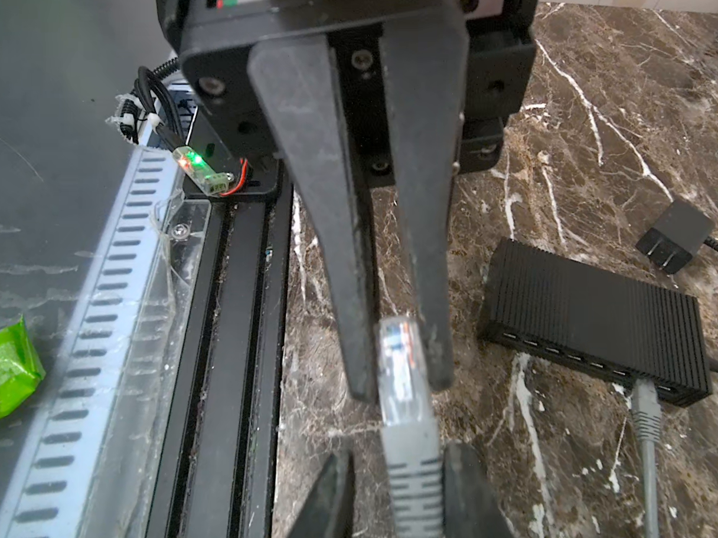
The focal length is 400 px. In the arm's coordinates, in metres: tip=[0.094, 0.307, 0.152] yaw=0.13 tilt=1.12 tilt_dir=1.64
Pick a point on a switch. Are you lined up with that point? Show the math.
Switch: pixel (593, 307)
Spot straight below the gripper: (394, 467)
Error right in the image ~ 0.146 m
Error up in the image ~ 0.108 m
Image right, in the arm's axes = (cos(yaw), sin(yaw)) = (cos(0.13), sin(0.13)) = (0.992, 0.130)
Image up, in the arm's axes = (-sin(yaw), cos(yaw)) = (-0.130, 0.992)
Move = error right * image right + error up * image up = 0.146 * (0.992, 0.130) + 0.108 * (-0.130, 0.992) = (0.131, 0.126) m
Target = tip + move = (0.094, 0.307) + (0.131, 0.126) = (0.225, 0.433) m
Distance to move = sqrt(0.131**2 + 0.126**2) = 0.182 m
Lined up (within 0.02 m)? 0.182 >= 0.02, so no
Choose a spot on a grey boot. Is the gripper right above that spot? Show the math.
Grey boot: pixel (415, 479)
Spot straight below the gripper: (394, 467)
Error right in the image ~ 0.004 m
Error up in the image ~ -0.003 m
Image right, in the arm's axes = (cos(yaw), sin(yaw)) = (cos(0.13), sin(0.13)) = (0.992, 0.130)
Image up, in the arm's axes = (-sin(yaw), cos(yaw)) = (-0.130, 0.992)
Move = error right * image right + error up * image up = 0.004 * (0.992, 0.130) + (-0.003) * (-0.130, 0.992) = (0.004, -0.002) m
Target = tip + move = (0.094, 0.307) + (0.004, -0.002) = (0.098, 0.305) m
Distance to move = sqrt(0.004**2 + (-0.002)**2) = 0.004 m
Lined up (within 0.02 m)? 0.004 < 0.02, so yes
